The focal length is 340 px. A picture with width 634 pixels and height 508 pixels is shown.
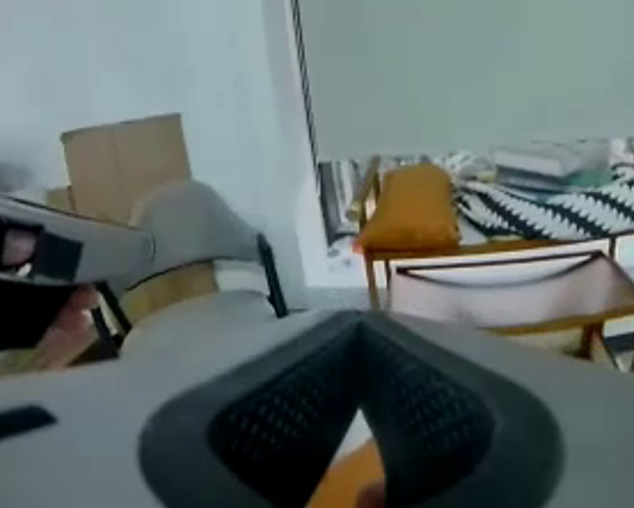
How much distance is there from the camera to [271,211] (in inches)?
41.43

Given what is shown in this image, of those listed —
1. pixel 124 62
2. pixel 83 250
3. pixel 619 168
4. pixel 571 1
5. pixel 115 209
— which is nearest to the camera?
pixel 83 250

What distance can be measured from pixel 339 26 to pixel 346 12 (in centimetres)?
5.0

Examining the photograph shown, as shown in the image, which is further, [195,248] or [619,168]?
[195,248]

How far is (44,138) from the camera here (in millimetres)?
1301

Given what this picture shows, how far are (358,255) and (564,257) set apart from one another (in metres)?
0.659

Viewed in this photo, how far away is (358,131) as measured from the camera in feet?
3.491

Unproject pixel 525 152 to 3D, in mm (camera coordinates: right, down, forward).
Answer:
(414, -183, 583)

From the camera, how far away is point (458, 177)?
0.786m

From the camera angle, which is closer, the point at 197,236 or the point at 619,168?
the point at 619,168

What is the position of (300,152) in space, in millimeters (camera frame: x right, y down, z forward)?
(-56, -325, 1079)

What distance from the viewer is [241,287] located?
1.266 meters

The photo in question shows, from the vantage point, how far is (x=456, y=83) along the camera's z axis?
35.04 inches

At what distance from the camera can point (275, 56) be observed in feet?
2.837

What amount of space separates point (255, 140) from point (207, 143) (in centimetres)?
18.5

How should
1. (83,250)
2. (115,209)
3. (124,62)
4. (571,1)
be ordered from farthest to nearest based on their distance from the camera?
(115,209) → (124,62) → (571,1) → (83,250)

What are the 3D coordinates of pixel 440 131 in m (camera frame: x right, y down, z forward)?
(0.390, -0.373, 0.980)

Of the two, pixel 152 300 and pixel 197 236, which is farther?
pixel 152 300

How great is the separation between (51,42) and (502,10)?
172.4 cm

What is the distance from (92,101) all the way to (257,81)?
2.431ft

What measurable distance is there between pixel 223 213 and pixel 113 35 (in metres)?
0.754

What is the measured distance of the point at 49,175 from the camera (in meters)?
1.384

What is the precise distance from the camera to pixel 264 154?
0.973 meters
